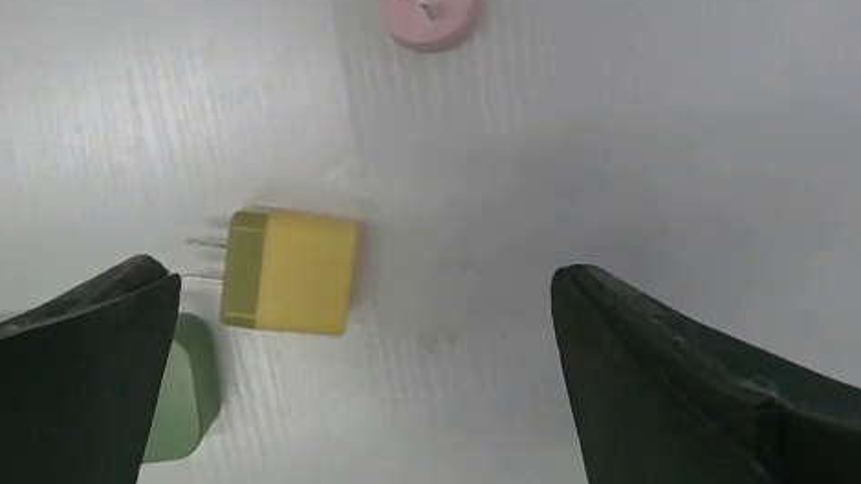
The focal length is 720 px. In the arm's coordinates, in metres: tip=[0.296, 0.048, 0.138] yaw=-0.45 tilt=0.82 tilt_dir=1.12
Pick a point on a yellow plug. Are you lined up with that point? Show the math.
Yellow plug: pixel (292, 272)
Going straight down, the gripper lands at: (366, 220)
Offset right in the image: about -0.026 m
Offset up in the image: about -0.016 m
Image right, in the arm's axes = (cos(yaw), sin(yaw)) = (cos(-0.45), sin(-0.45)) = (0.900, -0.435)
Image up, in the arm's axes = (-sin(yaw), cos(yaw)) = (0.435, 0.900)
Move = offset right * image right + offset up * image up = -0.026 * (0.900, -0.435) + (-0.016) * (0.435, 0.900) = (-0.030, -0.003) m
Goal = tip + move = (0.296, 0.048) + (-0.030, -0.003) = (0.266, 0.045) m
Length of the move = sqrt((-0.030)^2 + (-0.003)^2) = 0.030 m
Lined up (within 0.02 m)? 0.030 >= 0.02, so no
